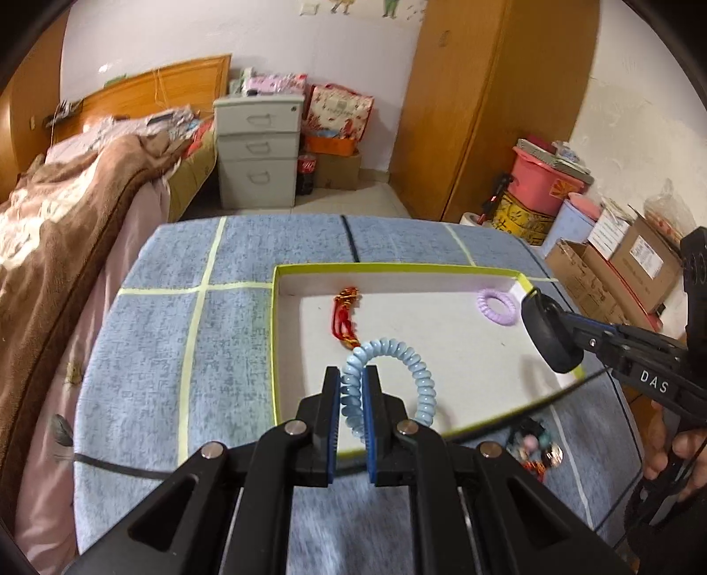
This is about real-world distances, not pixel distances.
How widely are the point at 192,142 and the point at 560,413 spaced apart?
137.0 centimetres

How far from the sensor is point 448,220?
1100 millimetres

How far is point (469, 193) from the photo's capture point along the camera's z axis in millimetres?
991

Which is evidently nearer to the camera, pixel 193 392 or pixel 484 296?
pixel 193 392

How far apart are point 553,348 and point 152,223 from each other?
2.440 feet

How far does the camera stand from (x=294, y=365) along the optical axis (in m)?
0.194

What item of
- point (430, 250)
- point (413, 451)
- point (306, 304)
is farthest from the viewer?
point (430, 250)

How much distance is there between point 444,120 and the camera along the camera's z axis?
92.9 centimetres

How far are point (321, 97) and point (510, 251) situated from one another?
1342mm

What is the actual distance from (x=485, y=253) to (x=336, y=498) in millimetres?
348

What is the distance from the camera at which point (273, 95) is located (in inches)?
36.27

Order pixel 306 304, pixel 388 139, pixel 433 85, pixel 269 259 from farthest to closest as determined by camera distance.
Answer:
pixel 388 139 → pixel 433 85 → pixel 269 259 → pixel 306 304

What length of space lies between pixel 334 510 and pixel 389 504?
3.5 cm

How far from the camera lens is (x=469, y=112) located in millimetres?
754

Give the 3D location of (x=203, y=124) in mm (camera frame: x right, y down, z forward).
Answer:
(-727, -893, 981)

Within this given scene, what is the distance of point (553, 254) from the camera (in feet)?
2.027

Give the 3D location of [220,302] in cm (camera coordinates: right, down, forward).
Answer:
(-11.6, -0.1, 22.4)

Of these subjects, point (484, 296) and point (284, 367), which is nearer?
point (284, 367)

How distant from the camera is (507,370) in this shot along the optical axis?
0.719 feet

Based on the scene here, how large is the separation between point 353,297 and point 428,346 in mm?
79

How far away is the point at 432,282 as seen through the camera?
10.47 inches

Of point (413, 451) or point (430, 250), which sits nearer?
point (413, 451)

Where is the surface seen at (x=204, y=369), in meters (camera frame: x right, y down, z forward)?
(-0.109, 0.049, 0.179)
